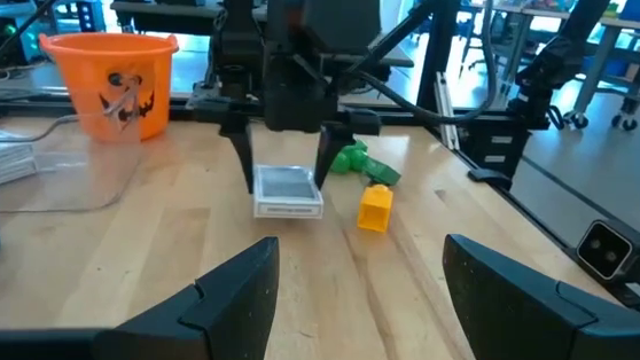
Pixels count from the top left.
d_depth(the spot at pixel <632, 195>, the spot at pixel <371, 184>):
1.821 metres
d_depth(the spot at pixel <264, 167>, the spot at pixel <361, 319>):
0.138 metres
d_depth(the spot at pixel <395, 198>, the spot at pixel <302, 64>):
0.142 metres
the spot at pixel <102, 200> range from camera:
0.405 metres
